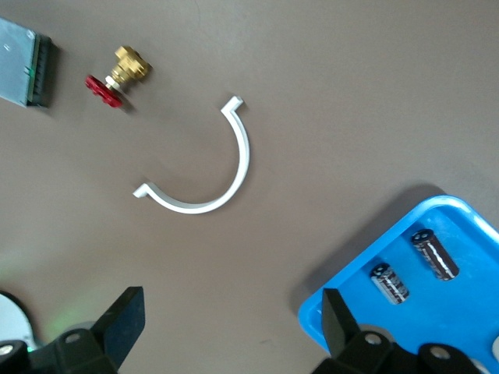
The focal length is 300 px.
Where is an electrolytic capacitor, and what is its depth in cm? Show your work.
Position in the image: (425, 241)
Edges: (418, 231), (451, 278)
Span in the image = sqrt((451 - 418)^2 + (278 - 231)^2) = 57 px
Physical span: about 6.8 cm
Distance from the camera = focal length * physical span / span in the image = 300 * 6.8 / 57 = 35.8 cm
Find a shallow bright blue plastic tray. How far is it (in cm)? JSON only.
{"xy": [454, 312], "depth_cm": 40.6}
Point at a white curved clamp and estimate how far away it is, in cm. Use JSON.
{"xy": [150, 188], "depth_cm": 41.8}
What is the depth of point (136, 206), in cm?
45.5
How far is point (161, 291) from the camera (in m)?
0.484
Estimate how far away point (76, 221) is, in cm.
48.1
